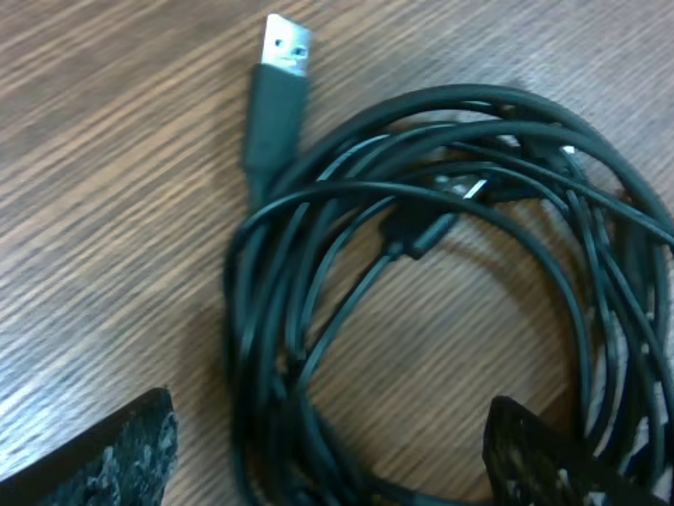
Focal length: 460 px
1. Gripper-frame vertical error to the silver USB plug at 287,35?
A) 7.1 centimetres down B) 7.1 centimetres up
B
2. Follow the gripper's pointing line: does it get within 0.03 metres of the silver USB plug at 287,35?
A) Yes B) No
B
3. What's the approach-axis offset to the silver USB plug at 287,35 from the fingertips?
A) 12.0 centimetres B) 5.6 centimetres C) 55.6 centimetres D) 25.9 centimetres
B
